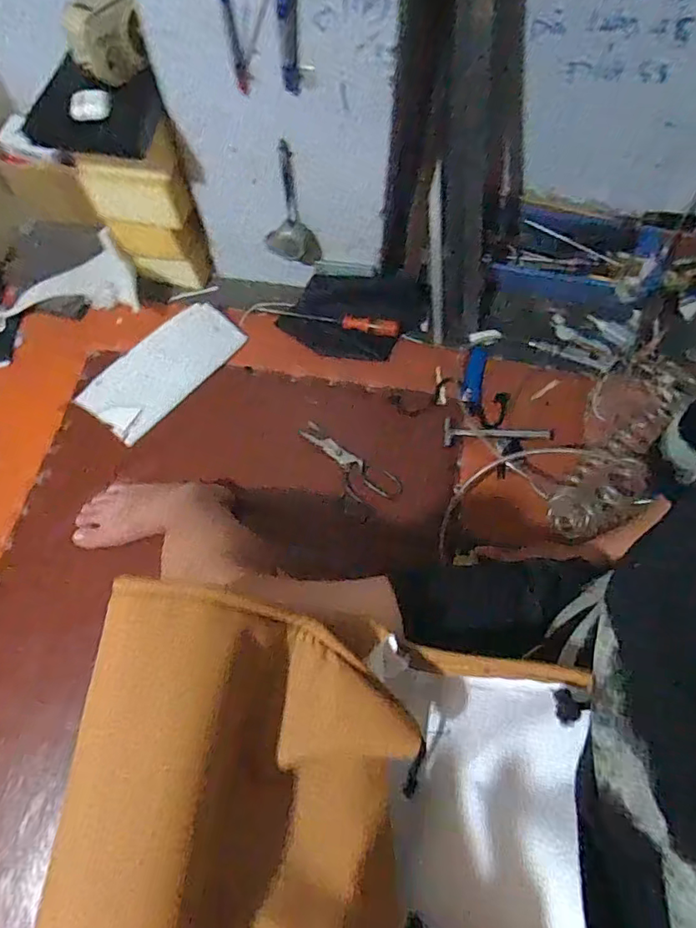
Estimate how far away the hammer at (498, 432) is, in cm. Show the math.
Edges: (443, 432), (553, 432)
True size parallel to the image plane ≈ 18.7 cm
Apparent size = 553 − 443 = 110 px
Focal length ≈ 540 px
Depth = focal length × true size ÷ apparent size = 540 × 18.7 ÷ 110 = 91.8 cm
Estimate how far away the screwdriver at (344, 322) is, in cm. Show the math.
Edges: (280, 313), (400, 330)
True size parallel to the image plane ≈ 22.3 cm
Apparent size = √((400 − 280)² + (330 − 313)²) = 121 px
Depth = focal length × true size ÷ apparent size = 540 × 22.3 ÷ 121 = 99.5 cm
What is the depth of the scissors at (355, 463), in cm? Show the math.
Edges: (298, 432), (399, 497)
True size parallel to the image plane ≈ 19.6 cm
Apparent size = √((399 − 298)² + (497 − 432)²) = 120 px
Depth = focal length × true size ÷ apparent size = 540 × 19.6 ÷ 120 = 88.2 cm
